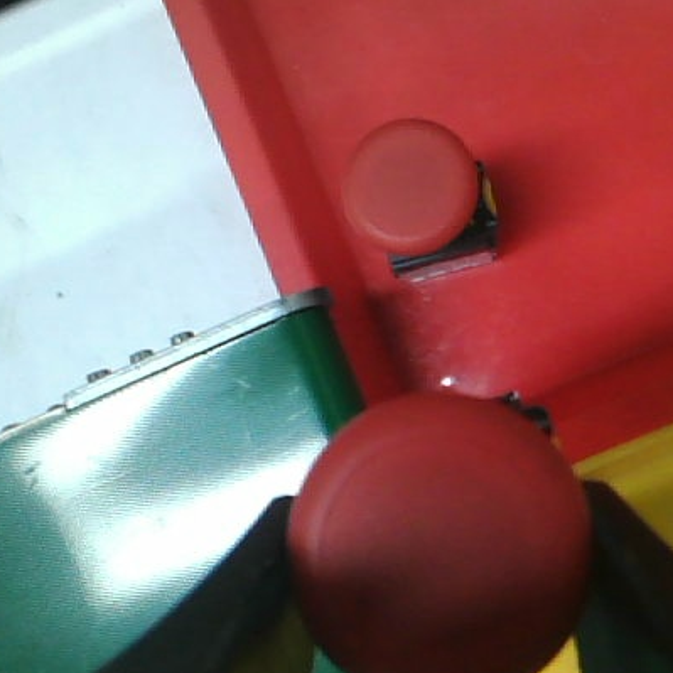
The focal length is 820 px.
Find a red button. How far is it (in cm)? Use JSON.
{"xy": [412, 174], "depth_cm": 21.9}
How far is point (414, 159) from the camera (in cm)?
21.9
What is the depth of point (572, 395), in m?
0.26
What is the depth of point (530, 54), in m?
0.29
